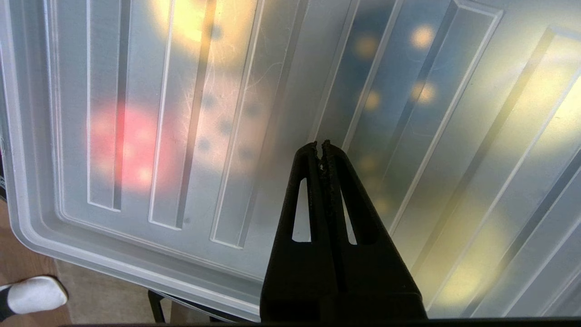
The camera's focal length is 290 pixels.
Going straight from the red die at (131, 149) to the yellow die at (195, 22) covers 0.073 metres.
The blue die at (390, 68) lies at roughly 0.125 metres from the camera.
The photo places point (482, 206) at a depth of 0.147 metres.
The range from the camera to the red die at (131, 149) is 0.152 metres.
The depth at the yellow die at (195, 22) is 0.125 metres.
